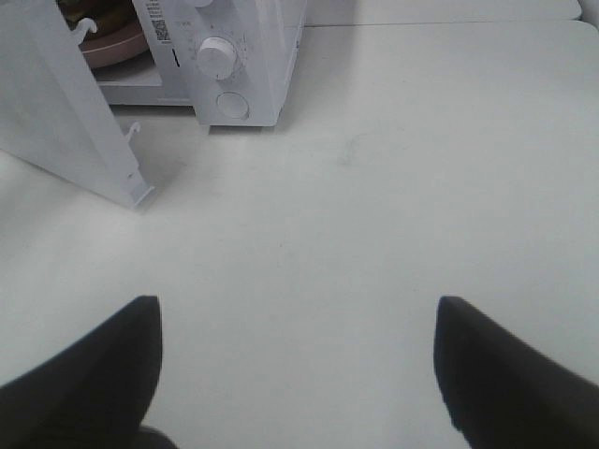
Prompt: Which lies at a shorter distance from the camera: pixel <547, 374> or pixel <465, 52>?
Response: Pixel <547, 374>

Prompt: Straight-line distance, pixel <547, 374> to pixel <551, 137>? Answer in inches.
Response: Around 19.1 inches

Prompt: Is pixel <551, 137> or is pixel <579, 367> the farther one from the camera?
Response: Pixel <551, 137>

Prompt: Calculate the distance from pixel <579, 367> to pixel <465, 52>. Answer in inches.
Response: Around 16.7 inches

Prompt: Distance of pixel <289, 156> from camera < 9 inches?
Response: No

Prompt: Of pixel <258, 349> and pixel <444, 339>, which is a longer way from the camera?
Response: Pixel <258, 349>

